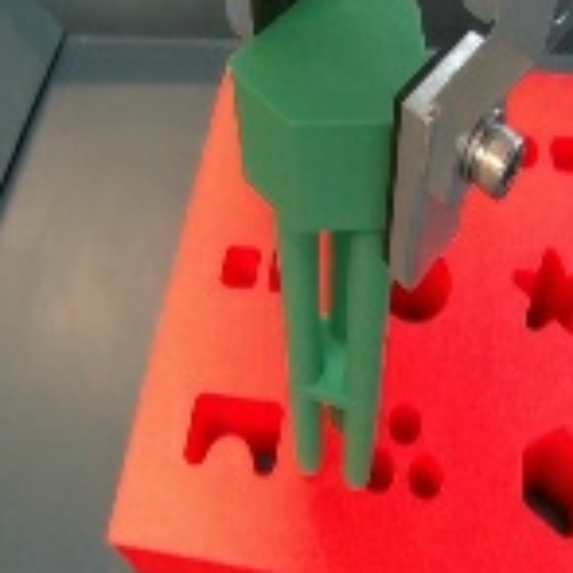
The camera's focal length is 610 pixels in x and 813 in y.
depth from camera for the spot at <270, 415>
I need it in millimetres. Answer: 281 millimetres
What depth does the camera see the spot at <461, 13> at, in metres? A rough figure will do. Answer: 0.41 metres
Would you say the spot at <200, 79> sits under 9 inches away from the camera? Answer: no
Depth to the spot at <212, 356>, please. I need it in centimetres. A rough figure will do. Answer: 29 centimetres
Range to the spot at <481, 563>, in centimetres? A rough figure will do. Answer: 23 centimetres
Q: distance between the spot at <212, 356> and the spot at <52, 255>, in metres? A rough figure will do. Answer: 0.15 metres
